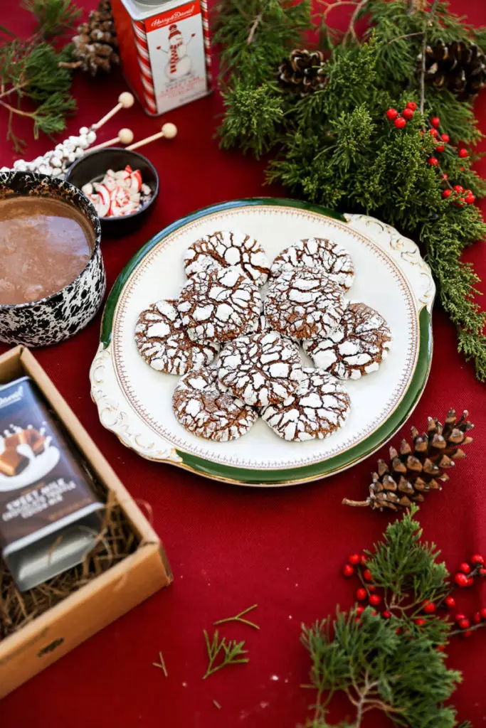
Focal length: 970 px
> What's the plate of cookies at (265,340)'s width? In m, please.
about 0.278 m
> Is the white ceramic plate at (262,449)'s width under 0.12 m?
nope
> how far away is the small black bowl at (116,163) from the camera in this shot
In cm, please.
about 87.2 cm
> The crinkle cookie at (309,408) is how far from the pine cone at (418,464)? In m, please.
about 0.092 m
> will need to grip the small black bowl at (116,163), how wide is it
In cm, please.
about 7.8 cm
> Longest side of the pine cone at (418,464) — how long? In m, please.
about 0.110 m
